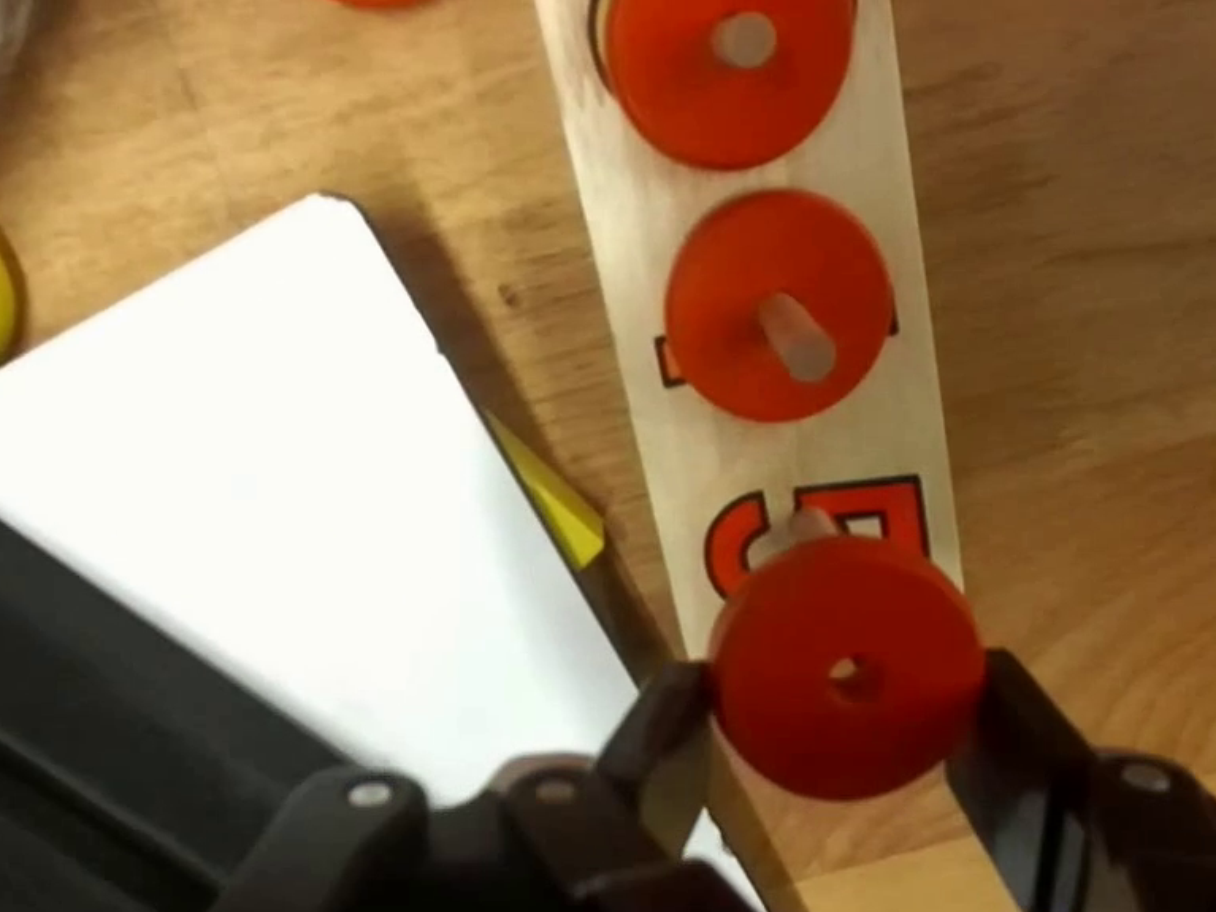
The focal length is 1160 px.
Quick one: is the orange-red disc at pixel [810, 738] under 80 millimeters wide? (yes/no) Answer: yes
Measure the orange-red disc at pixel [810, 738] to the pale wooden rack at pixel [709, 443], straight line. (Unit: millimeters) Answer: About 69 millimeters.
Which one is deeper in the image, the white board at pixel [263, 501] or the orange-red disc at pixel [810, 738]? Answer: That would be the white board.
